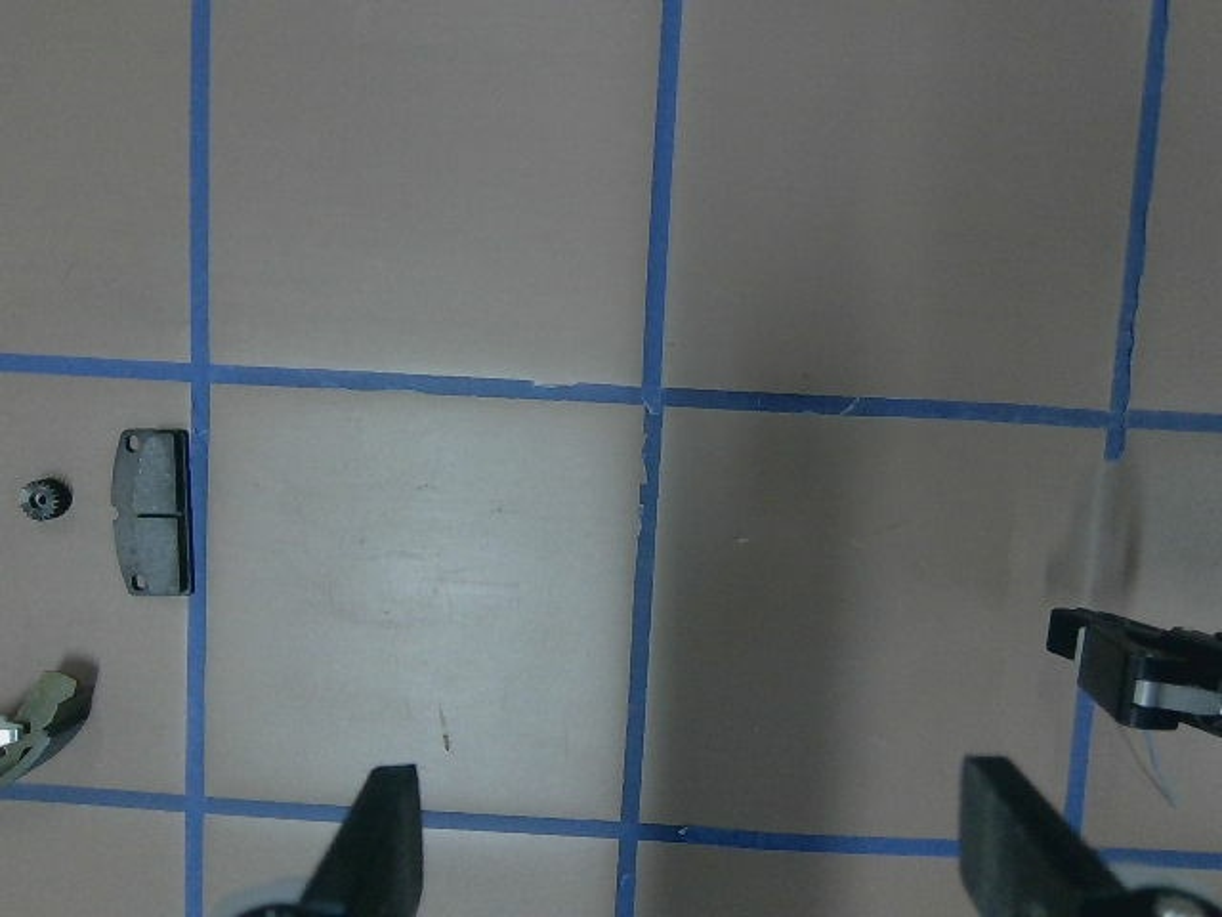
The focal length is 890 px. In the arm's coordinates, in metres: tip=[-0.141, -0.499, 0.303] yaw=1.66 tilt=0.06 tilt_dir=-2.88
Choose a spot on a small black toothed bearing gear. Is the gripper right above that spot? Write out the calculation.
Small black toothed bearing gear: at (44, 497)
Going straight down, the gripper lands at: (651, 539)
Offset right in the picture ≈ -0.322 m
Offset up in the picture ≈ 0.030 m
Picture right, in the arm's axes = (cos(yaw), sin(yaw)) = (cos(1.66), sin(1.66)) = (-0.089, 0.996)
Picture up, in the arm's axes = (-sin(yaw), cos(yaw)) = (-0.996, -0.089)
Move = offset right · picture right + offset up · picture up = -0.322 · (-0.089, 0.996) + 0.030 · (-0.996, -0.089) = (-0.001, -0.323) m
Target = tip + move = (-0.141, -0.499) + (-0.001, -0.323) = (-0.142, -0.822) m
Distance to move = √((-0.001)² + (-0.323)²) = 0.323 m
Lined up (within 0.02 m)? 0.323 ≥ 0.02, so no
